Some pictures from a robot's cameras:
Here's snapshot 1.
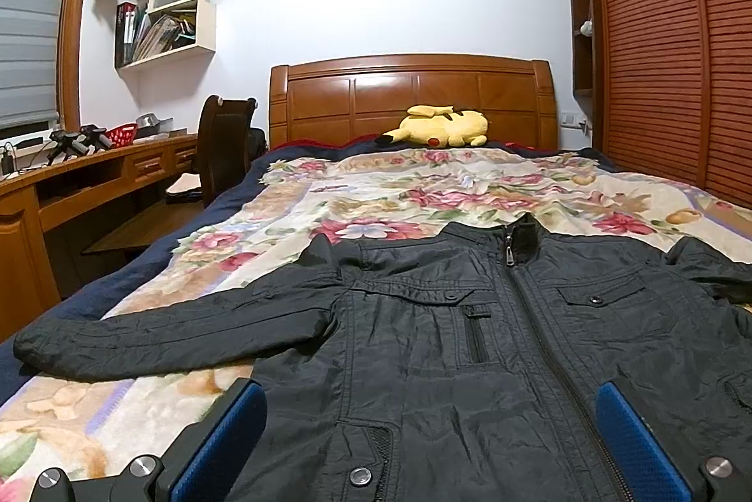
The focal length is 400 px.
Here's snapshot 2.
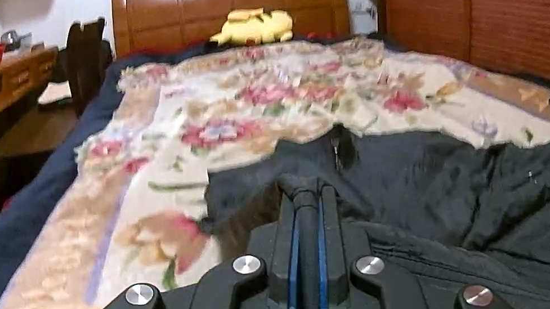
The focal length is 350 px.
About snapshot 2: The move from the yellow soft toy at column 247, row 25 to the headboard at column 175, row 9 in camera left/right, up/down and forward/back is 41.4 cm left, 11.2 cm up and 1.4 cm forward.
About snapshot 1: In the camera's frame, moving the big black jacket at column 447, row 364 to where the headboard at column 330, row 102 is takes 47.1 cm left, 85.0 cm up and 132.6 cm forward.
